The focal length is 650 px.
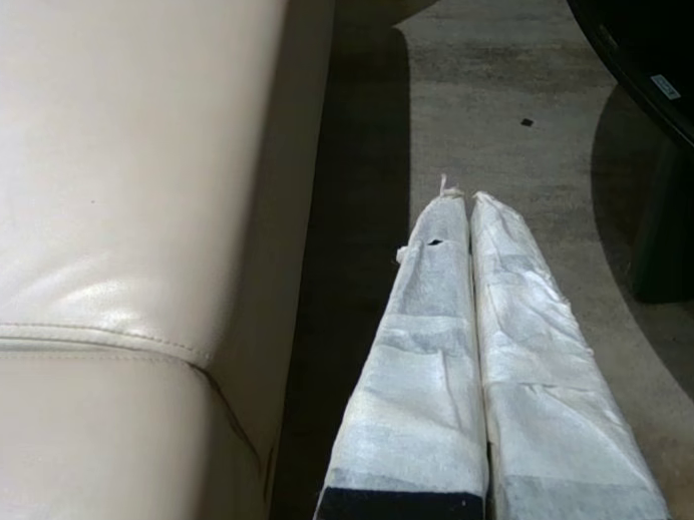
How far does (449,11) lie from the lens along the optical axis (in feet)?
4.054

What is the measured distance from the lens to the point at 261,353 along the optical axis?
1.538 ft

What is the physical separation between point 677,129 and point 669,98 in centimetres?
2.5

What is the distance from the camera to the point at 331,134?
1.046m

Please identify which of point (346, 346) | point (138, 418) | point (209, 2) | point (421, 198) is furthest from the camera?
point (421, 198)

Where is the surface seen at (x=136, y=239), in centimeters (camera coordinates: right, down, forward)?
(-12.1, -1.2, 38.9)

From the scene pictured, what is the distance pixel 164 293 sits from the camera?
37.3 cm

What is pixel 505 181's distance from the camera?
3.184ft

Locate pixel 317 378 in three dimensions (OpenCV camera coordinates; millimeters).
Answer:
(-34, 144, 801)

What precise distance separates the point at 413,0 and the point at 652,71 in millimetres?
903

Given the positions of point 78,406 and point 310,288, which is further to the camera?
point 310,288

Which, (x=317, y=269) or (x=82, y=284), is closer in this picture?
(x=82, y=284)

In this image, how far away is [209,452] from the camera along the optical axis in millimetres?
341

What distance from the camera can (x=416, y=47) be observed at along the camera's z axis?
1.173 meters

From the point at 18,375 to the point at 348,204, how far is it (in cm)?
65.1

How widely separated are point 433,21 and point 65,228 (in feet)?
3.250

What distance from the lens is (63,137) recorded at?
434mm
